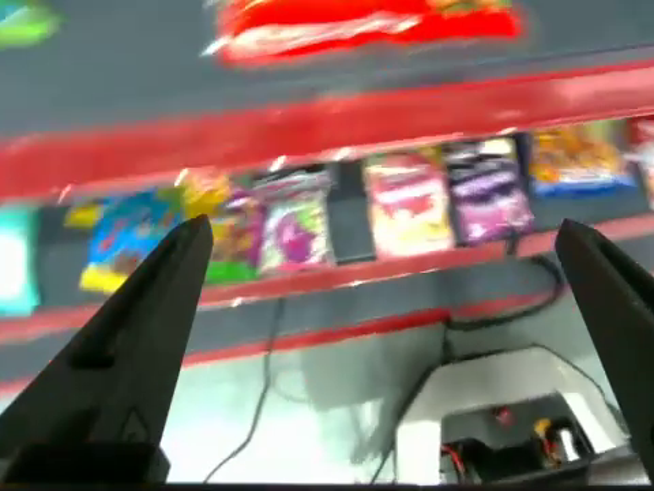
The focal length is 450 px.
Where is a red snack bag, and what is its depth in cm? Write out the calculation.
Position in the image: (274, 29)
Edges: (220, 31), (521, 31)
Apparent span = 521 - 220 = 301 px
Real span ~ 18.2 cm
Distance from the camera = focal length * real span / apparent span = 450 * 18.2 / 301 = 27.2 cm
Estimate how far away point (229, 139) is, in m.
0.270
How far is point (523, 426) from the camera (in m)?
0.913
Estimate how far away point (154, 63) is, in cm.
26.7
